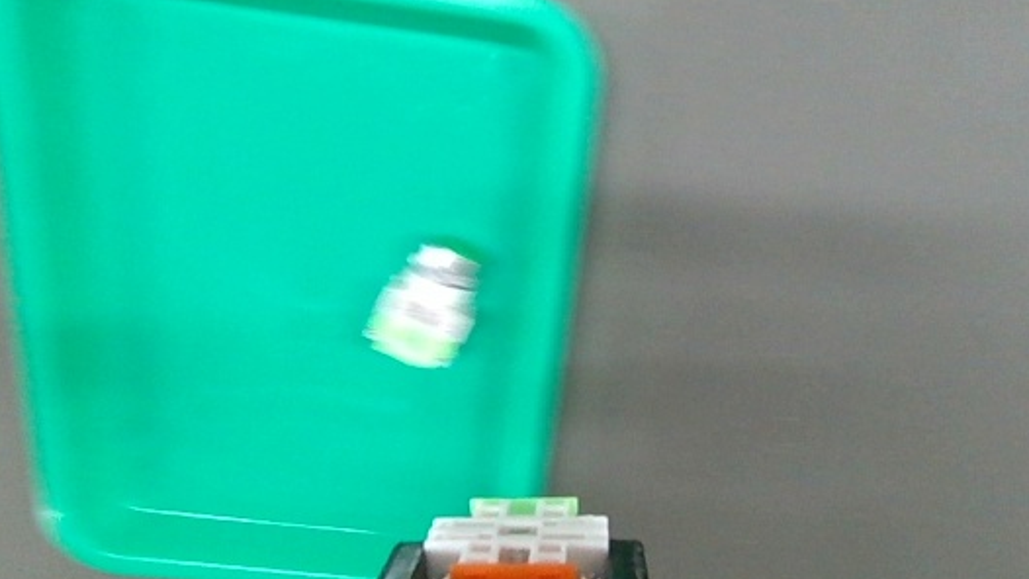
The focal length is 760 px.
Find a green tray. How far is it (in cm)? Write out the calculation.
Pixel: (233, 132)
Edge pixels: (1, 234), (570, 304)
Size in pixels = √((570 − 1)² + (304 − 234)²) = 573 px
Actual size ≈ 26.9 cm
Depth = focal length × actual size / size in pixels = 760 × 26.9 / 573 = 35.7 cm
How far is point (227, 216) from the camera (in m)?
0.38
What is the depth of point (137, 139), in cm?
36.4
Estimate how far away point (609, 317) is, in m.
0.41
